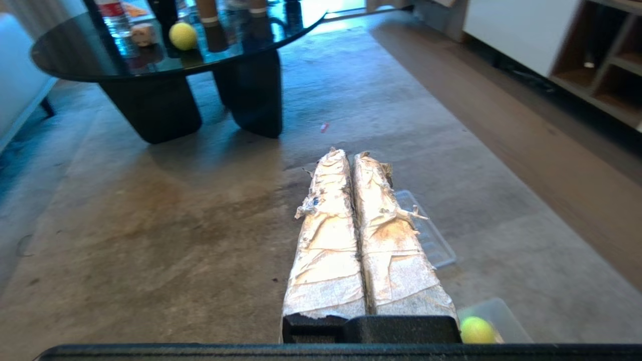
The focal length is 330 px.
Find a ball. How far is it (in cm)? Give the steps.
Pixel: (183, 36)
Edge pixels: (183, 22), (183, 50)
Span in the image = 50 - 22 = 28 px
Real span ≈ 7.0 cm
Depth = focal length · real span / span in the image = 330 · 7.0 / 28 = 82.5 cm
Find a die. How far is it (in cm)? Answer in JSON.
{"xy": [143, 34], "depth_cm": 89.1}
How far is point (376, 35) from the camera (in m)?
2.016
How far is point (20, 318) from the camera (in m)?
0.823
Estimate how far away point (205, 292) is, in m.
0.836
